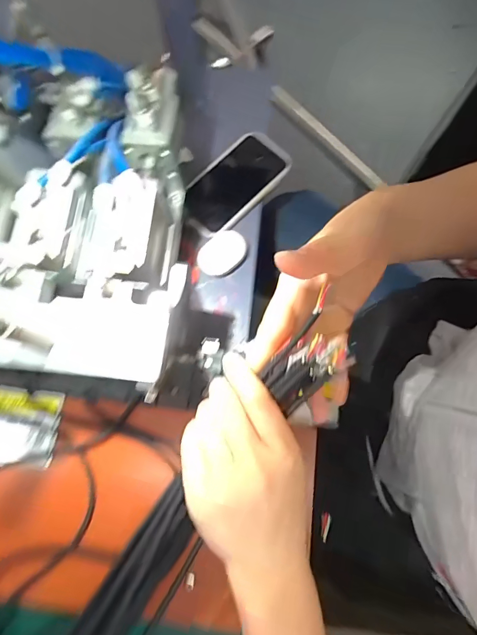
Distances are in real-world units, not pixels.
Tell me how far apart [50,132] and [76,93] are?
0.042 meters

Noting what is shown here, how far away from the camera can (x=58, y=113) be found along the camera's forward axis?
1.090 feet

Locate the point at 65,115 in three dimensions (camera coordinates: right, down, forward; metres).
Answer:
(-0.153, -0.179, 0.333)

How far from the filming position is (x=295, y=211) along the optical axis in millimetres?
608

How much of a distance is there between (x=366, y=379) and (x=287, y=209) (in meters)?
0.317

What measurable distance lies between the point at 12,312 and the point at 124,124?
189mm

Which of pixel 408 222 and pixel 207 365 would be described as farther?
pixel 207 365

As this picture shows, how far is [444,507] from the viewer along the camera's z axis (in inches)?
9.06

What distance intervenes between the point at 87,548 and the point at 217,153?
0.502 meters

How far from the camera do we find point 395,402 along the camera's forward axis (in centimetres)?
33.7

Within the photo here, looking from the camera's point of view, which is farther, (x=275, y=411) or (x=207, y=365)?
(x=207, y=365)

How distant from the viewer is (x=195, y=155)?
0.513 meters

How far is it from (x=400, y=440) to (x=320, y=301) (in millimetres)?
180

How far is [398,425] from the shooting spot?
32.6 centimetres

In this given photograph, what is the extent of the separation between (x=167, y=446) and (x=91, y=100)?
1.029ft

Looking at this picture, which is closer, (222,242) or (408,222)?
(408,222)

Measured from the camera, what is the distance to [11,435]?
30.3cm

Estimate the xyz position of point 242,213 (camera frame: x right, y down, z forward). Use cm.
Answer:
(0.5, -13.2, 47.4)

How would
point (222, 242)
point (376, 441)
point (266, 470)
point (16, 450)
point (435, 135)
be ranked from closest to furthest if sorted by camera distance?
point (266, 470) → point (16, 450) → point (376, 441) → point (222, 242) → point (435, 135)

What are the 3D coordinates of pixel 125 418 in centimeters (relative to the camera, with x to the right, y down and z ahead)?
(-9.2, 8.3, 30.5)

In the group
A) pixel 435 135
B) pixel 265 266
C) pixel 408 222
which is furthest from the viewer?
pixel 435 135

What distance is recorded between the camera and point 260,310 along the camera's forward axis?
65.8 cm

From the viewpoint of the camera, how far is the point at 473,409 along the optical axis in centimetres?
22.2
